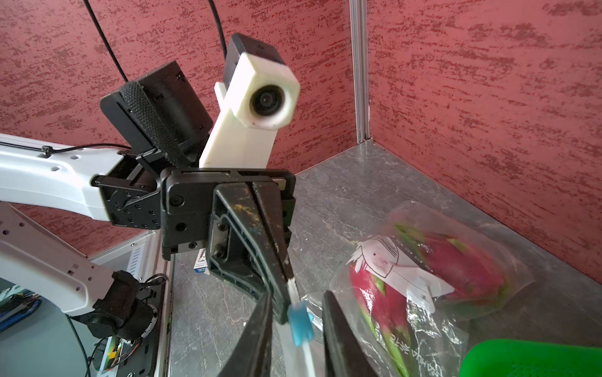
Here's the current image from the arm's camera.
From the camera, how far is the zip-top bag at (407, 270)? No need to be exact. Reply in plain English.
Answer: The zip-top bag at (407, 270) has a depth from the camera of 33 cm.
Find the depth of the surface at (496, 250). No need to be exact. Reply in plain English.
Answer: From where the picture was taken, the surface at (496, 250) is about 32 cm away.
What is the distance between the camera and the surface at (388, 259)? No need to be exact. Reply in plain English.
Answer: Measured from the camera, the surface at (388, 259) is 35 cm away.
